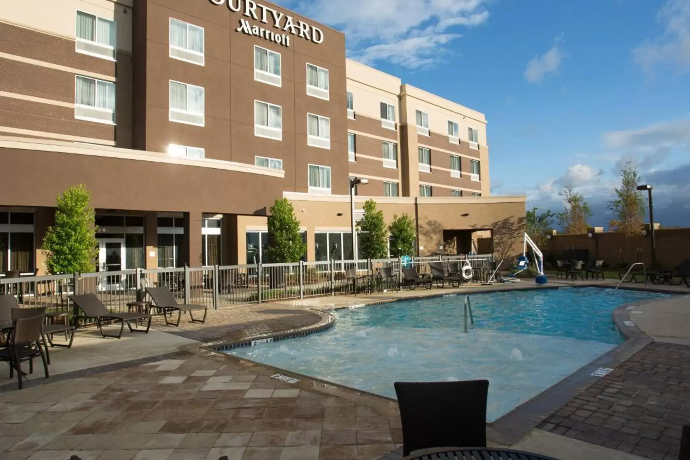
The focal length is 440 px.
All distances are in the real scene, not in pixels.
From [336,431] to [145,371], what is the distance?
147 inches

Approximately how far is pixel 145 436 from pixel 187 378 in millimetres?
1988

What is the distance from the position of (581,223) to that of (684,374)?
3568cm

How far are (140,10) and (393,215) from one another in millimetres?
18305

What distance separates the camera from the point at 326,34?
97.4 feet

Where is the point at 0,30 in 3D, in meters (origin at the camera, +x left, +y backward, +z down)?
(14.54, -18.20, -8.39)

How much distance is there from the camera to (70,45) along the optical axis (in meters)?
19.9

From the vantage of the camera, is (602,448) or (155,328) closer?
(602,448)

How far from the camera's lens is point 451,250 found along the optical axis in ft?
107

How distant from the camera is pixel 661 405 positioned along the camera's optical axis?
4935mm

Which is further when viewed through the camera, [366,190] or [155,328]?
[366,190]

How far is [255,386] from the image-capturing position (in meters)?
5.77

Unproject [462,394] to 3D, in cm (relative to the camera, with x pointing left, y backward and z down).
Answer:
(-81, -304, 114)

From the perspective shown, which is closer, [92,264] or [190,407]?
[190,407]

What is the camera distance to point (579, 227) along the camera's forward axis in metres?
37.6

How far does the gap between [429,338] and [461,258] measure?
44.8 feet

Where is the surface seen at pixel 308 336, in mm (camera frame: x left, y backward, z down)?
(878, -10319, 2529)

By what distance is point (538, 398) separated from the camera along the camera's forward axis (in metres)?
5.24

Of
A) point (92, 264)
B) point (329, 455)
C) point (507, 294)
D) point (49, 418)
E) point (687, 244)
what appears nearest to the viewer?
point (329, 455)

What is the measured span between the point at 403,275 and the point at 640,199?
19.0 m

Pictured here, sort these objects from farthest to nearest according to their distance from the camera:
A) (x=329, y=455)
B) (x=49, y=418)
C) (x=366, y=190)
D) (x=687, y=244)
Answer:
(x=366, y=190), (x=687, y=244), (x=49, y=418), (x=329, y=455)

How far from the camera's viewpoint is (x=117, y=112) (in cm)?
2102

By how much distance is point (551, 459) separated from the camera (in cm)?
241
